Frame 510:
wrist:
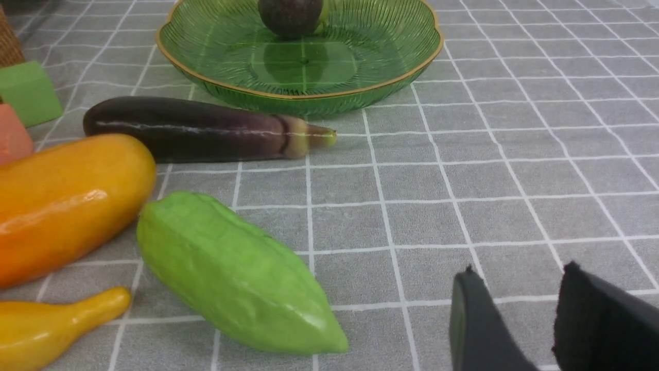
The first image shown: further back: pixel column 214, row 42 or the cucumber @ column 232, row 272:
Pixel column 214, row 42.
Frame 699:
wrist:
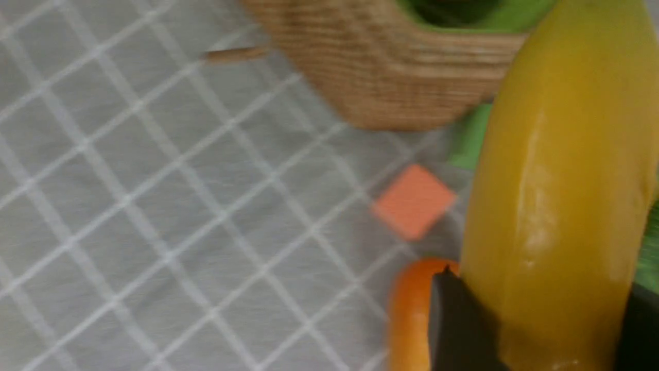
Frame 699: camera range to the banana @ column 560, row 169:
3 inches.
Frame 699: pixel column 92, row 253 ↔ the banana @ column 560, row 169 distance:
12 inches.
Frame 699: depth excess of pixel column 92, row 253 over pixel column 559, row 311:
9 inches.
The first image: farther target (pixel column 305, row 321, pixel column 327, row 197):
Pixel column 327, row 197.
